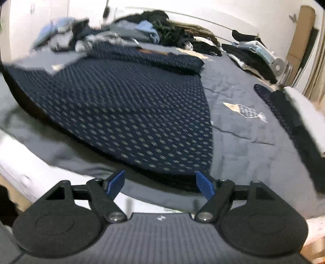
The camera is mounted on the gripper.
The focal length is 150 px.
Looking through the camera, the surface at (228,158) is about 22.8 cm away.
The image puts the surface at (140,22) at a depth of 123.2 cm.
Measured from the camera, the surface at (104,16) is 151.9 cm away.
The depth of the surface at (249,158) is 23.3 cm.
Looking through the camera, the surface at (261,116) is about 35.6 cm away.
The vector from the surface at (104,16) to the surface at (228,158) has a length of 235.0 cm.
The depth of the surface at (158,135) is 22.2 cm.
Measured in 3D, the distance from the surface at (261,116) to the surface at (249,158) is 20.0 cm.
